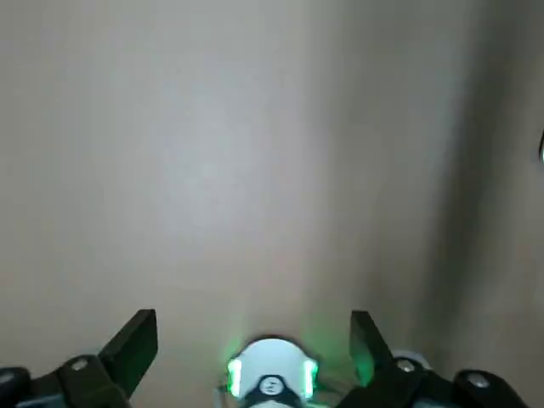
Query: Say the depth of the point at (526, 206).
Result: 0.583 meters
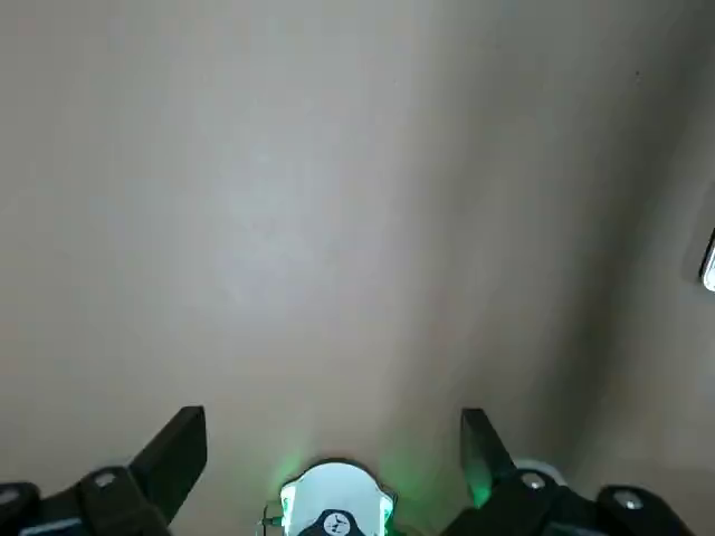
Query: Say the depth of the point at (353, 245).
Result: 0.604 meters
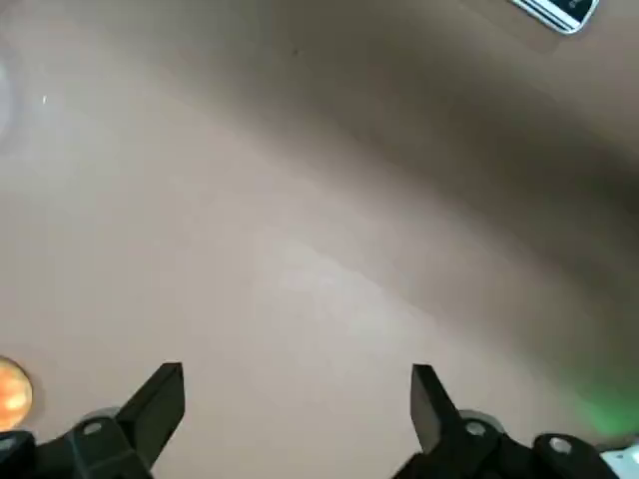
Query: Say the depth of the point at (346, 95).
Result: 0.442 meters
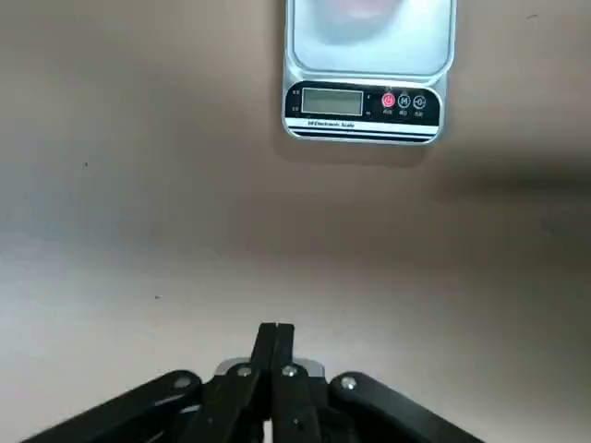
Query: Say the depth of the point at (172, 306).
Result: 0.349 meters
